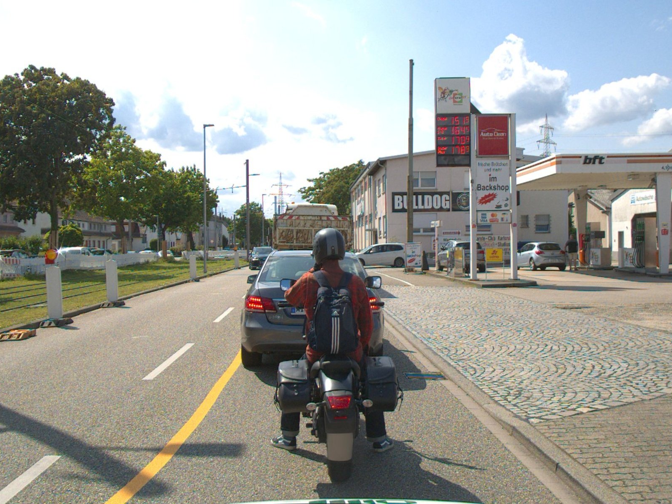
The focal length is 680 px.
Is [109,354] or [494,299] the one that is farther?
[494,299]

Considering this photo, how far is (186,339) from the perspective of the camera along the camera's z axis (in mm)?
11382

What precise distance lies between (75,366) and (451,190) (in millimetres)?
42968

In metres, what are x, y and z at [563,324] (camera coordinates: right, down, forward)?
(4.12, 1.25, 12.35)

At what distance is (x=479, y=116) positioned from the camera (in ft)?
84.2

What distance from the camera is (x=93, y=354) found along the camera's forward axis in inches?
392

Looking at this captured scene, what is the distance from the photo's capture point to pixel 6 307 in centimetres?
1898

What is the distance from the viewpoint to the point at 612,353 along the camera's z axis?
29.7ft

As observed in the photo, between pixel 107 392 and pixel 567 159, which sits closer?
pixel 107 392

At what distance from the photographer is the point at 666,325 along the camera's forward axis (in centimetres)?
1186

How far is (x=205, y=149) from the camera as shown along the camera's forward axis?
4145 cm

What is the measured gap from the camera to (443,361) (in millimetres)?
9142

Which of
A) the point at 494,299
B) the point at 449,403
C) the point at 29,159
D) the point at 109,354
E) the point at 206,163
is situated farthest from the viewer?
the point at 206,163

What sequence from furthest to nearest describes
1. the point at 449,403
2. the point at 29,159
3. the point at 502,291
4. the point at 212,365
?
the point at 29,159, the point at 502,291, the point at 212,365, the point at 449,403

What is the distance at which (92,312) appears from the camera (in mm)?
16885

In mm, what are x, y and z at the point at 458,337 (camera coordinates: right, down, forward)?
(2037, 1352, 11285)

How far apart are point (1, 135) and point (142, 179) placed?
19.7 m

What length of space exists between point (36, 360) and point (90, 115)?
124 ft

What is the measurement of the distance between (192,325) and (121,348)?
2774mm

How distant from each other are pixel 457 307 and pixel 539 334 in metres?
5.42

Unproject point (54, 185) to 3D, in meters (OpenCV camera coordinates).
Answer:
(-16.61, -3.76, 39.83)

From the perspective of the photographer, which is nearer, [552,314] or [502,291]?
[552,314]

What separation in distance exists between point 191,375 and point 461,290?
14655 millimetres
